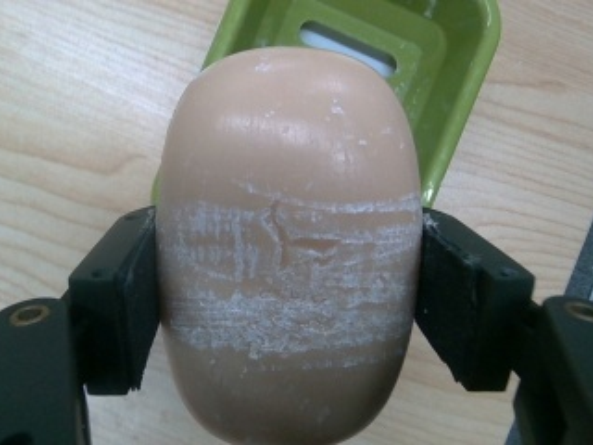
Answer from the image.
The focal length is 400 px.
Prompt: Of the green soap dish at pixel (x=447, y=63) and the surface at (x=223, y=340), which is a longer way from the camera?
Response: the green soap dish at pixel (x=447, y=63)

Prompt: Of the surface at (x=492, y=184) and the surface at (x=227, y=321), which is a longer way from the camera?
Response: the surface at (x=492, y=184)

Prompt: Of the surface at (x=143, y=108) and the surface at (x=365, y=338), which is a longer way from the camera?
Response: the surface at (x=143, y=108)

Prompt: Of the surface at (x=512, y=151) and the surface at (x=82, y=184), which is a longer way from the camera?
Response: the surface at (x=512, y=151)

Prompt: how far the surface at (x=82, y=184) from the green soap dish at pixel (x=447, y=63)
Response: Roughly 15.3 cm.

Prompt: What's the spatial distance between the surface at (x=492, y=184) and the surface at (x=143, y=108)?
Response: About 15.6 cm, straight-line.

